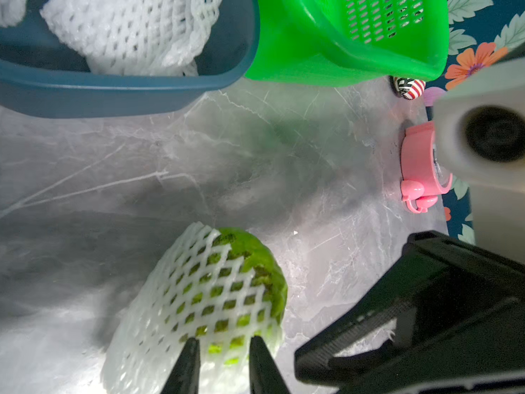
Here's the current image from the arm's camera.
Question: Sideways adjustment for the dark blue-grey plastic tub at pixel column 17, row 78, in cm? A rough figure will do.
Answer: Around 7 cm to the left.

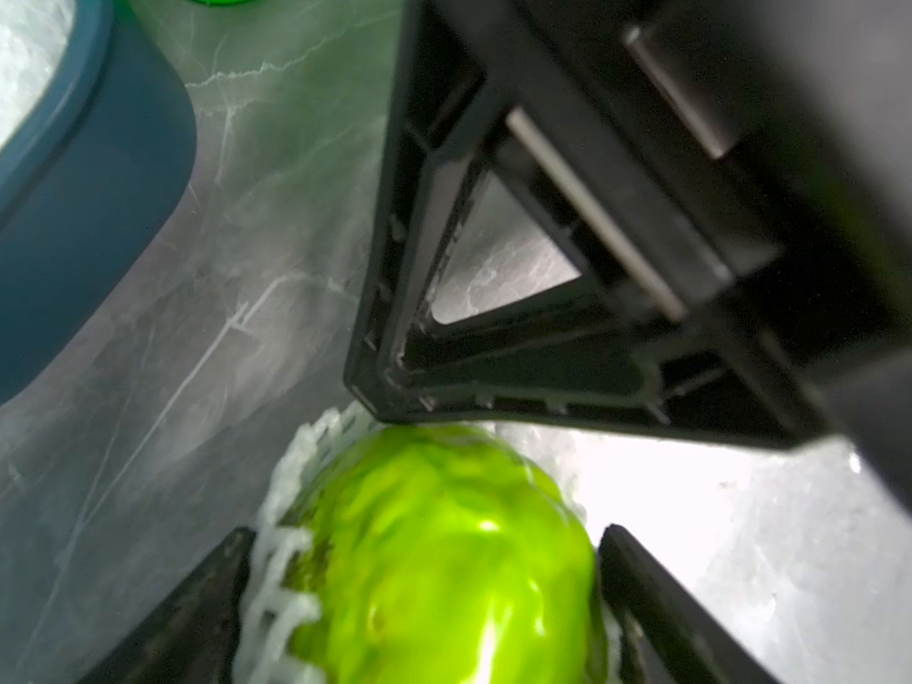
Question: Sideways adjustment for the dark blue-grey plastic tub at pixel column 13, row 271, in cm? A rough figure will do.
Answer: Around 11 cm to the left.

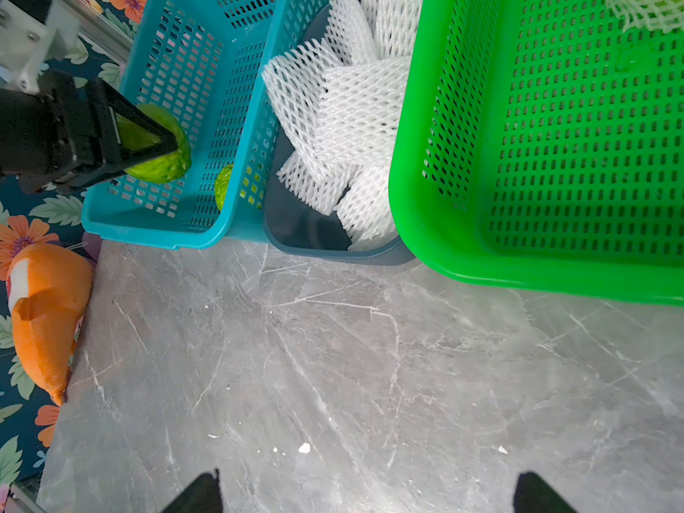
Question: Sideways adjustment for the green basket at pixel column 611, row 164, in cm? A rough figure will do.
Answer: Around 18 cm to the right.

